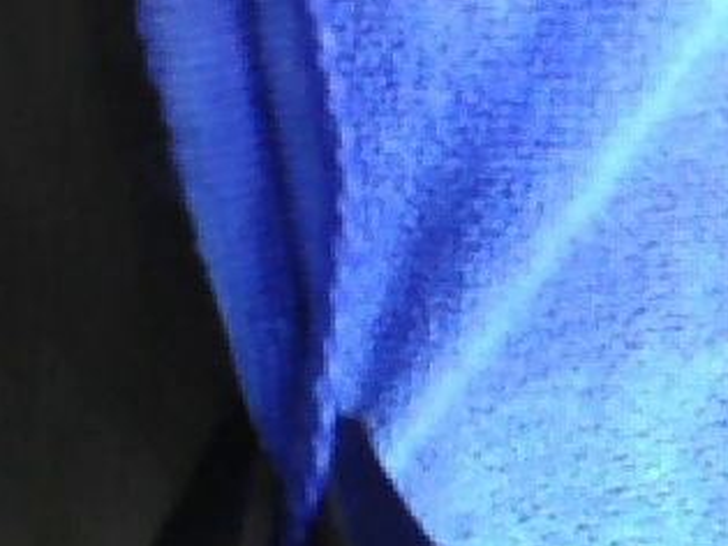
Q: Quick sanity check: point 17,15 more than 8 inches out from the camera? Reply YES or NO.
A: NO
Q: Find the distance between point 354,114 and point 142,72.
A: 0.8 inches
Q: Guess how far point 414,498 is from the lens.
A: 4.9 inches
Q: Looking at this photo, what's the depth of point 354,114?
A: 4.2 inches
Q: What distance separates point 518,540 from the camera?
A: 5.1 inches
